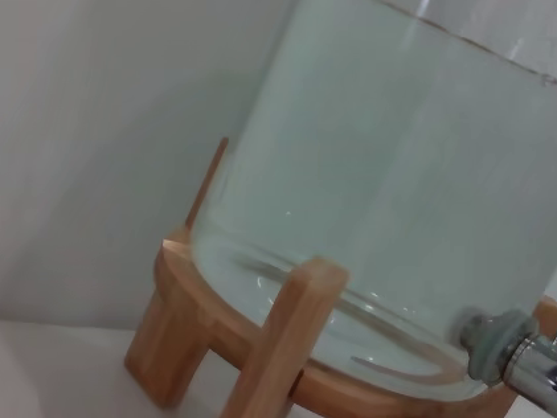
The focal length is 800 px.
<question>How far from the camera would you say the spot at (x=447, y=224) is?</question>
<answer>The spot at (x=447, y=224) lies at roughly 297 mm from the camera.</answer>
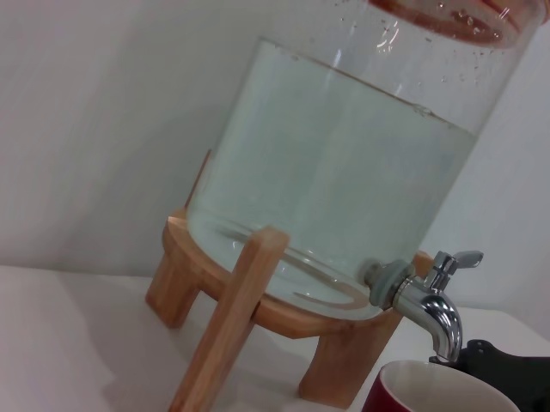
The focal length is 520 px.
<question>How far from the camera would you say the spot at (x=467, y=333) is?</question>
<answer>The spot at (x=467, y=333) lies at roughly 686 mm from the camera.</answer>
